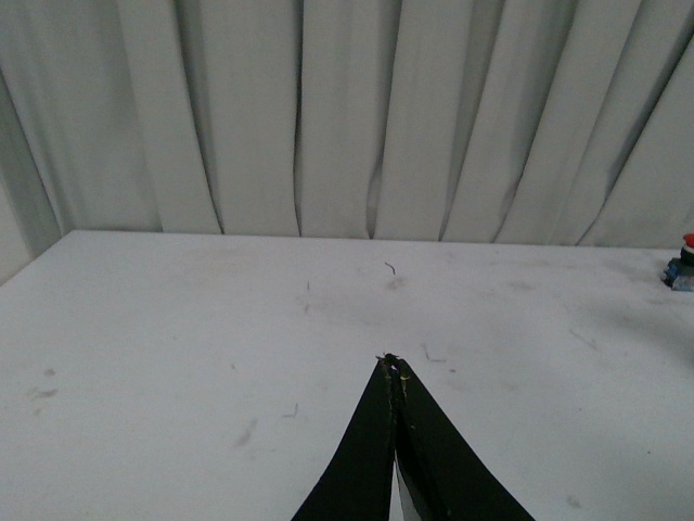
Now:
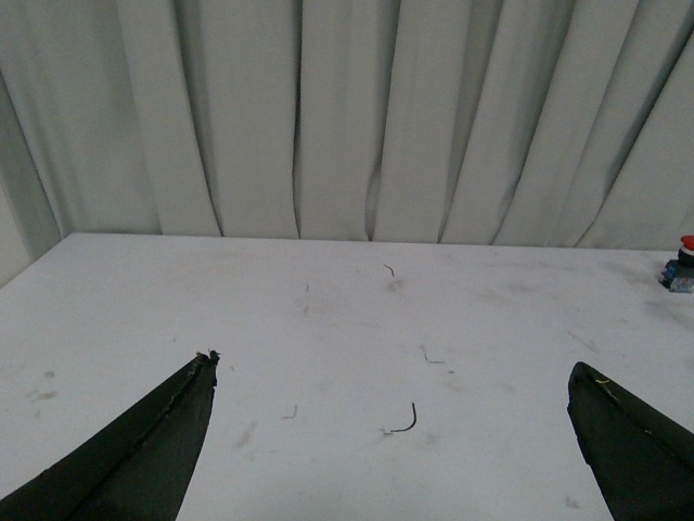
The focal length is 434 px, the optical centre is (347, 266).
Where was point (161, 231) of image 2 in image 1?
[161, 229]
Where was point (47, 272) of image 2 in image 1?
[47, 270]
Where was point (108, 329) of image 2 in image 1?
[109, 327]
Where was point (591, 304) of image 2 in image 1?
[593, 303]
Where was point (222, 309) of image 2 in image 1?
[223, 308]
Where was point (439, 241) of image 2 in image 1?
[441, 239]
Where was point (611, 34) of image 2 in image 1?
[614, 30]
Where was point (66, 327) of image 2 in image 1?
[66, 325]
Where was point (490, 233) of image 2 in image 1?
[492, 232]
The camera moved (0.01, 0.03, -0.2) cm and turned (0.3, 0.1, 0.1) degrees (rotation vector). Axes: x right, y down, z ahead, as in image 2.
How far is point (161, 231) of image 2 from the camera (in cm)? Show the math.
Same point in image 1: (161, 229)
Lens distortion: small
Without the rotation = (161, 229) rotated by (-0.3, -0.1, -0.1) degrees = (160, 232)
Disparity in x = 160 - 161 = -1 px, too small to triangulate
Depth by eye ≈ 69.9 cm
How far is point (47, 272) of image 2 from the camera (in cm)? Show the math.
Same point in image 1: (47, 270)
Lens distortion: small
Without the rotation = (47, 270) rotated by (-0.3, -0.1, -0.1) degrees = (46, 273)
Disparity in x = 46 - 47 = -1 px, too small to triangulate
Depth by eye ≈ 59.9 cm
